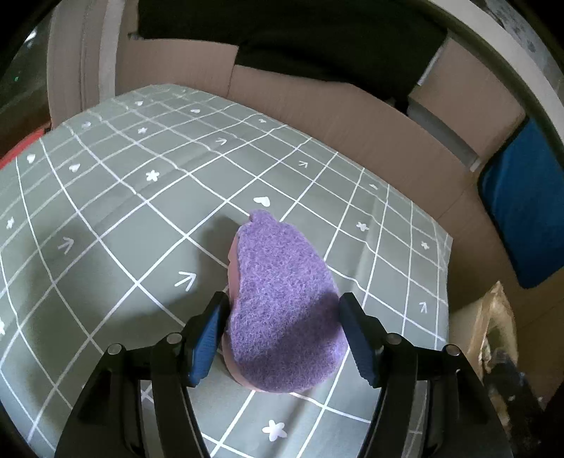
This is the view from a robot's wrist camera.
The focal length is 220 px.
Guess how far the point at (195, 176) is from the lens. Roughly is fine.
18 centimeters
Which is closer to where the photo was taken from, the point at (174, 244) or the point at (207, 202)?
The point at (174, 244)
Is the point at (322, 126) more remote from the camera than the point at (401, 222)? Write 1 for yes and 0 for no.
1
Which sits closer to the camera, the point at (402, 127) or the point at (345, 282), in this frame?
The point at (345, 282)
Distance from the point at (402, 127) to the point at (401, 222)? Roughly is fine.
14 centimeters
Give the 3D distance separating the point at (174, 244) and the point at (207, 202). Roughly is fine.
5 centimeters
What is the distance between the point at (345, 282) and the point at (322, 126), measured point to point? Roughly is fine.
25 centimeters
